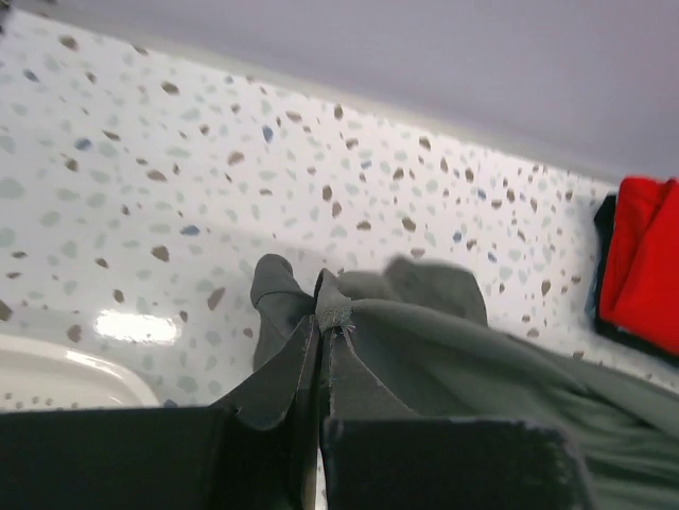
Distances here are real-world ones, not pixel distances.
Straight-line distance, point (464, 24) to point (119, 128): 40 centimetres.
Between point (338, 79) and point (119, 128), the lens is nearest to point (119, 128).
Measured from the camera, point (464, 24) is 46 centimetres away.
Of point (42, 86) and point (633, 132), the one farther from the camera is point (633, 132).
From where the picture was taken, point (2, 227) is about 39 centimetres away.
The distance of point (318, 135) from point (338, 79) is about 9 centimetres.
